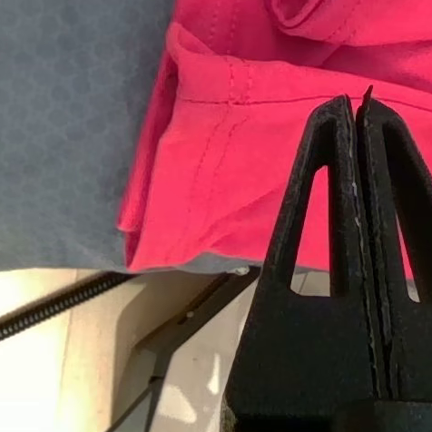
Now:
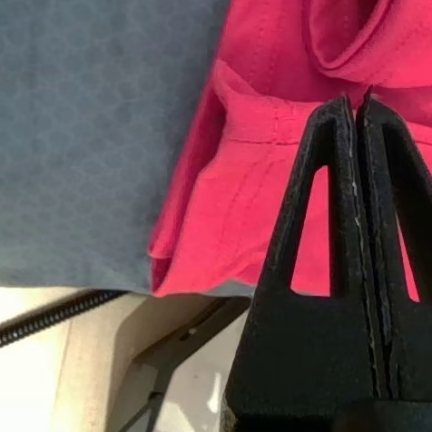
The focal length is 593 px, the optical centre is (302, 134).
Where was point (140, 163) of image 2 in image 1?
[103, 135]
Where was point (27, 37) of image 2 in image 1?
out of view
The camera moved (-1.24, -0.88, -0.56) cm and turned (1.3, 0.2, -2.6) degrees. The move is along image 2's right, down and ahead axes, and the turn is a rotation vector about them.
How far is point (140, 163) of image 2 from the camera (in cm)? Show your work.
Same point in image 1: (103, 135)
Lens distortion: small
Without the rotation = (103, 135) rotated by (-1.3, -0.2, 2.6) degrees = (101, 139)
Shift in x = 101 - 140 = -39 px
Pixels from centre = 101 - 302 = -201 px
Depth = (focal length * move right - pixels from centre * move ahead) / shift = (593 * (-1.24) - (-201) * (-0.56)) / (-39) = (-735.32 - 112.56) / (-39) = -847.88 / (-39) = 21.7 cm
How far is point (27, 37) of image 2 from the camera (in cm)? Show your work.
Same point in image 1: out of view, so can't triangulate
Depth by eye: about 19.8 cm
